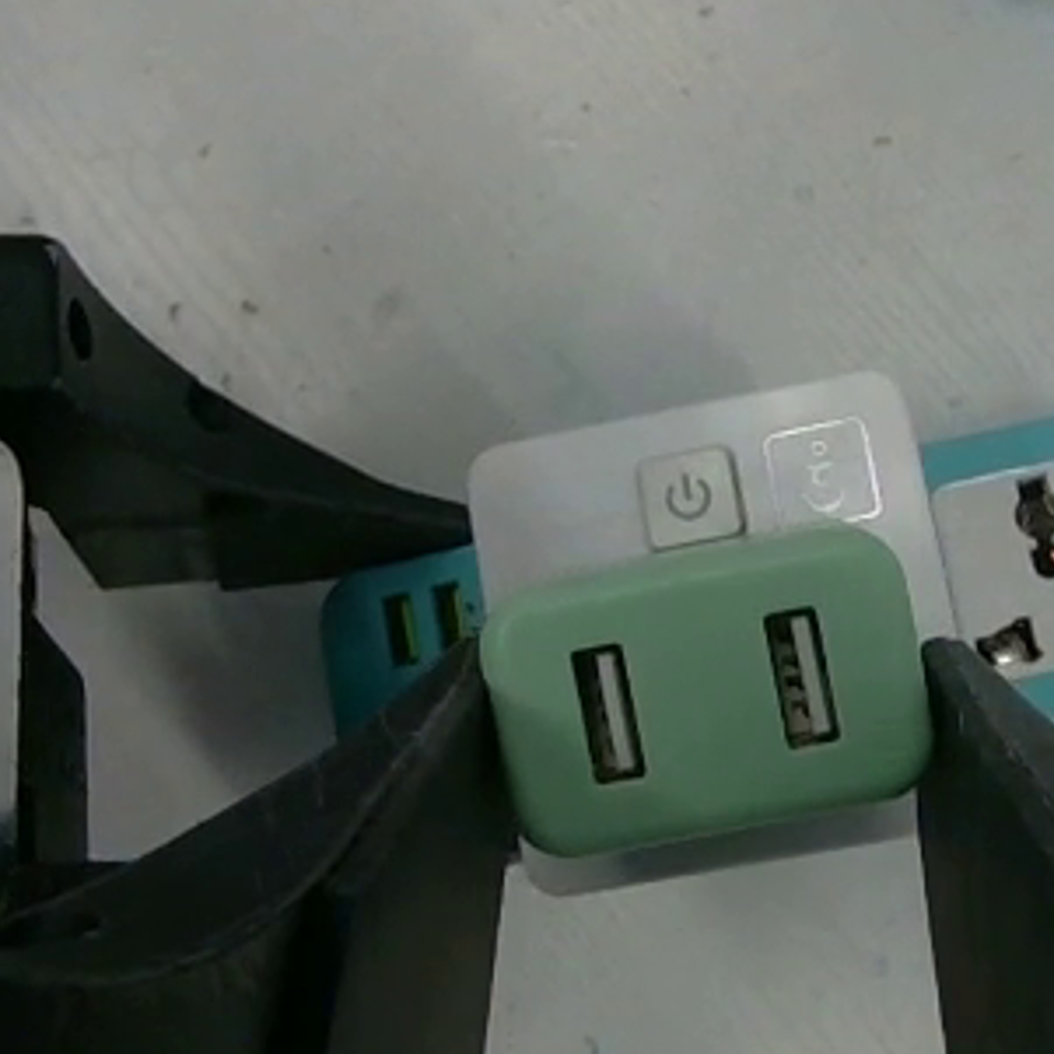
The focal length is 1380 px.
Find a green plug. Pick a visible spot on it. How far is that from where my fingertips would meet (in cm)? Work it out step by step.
Where the fingertips would meet: at (715, 671), depth ≈ 14.9 cm
Green plug: at (705, 691), depth ≈ 12.7 cm
Ahead = object depth − fingertip depth = 12.7 − 14.9 = -2.2 cm
Right of the fingertips ≈ -0.1 cm
Down from the fingertips ≈ -0.1 cm
Straight-line distance = √(ahead² + right² + down²) = √((-2.2)² + (-0.1)² + (-0.1)²) = 2.2 cm
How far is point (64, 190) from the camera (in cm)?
28.1
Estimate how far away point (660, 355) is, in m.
0.281
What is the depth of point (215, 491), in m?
0.201
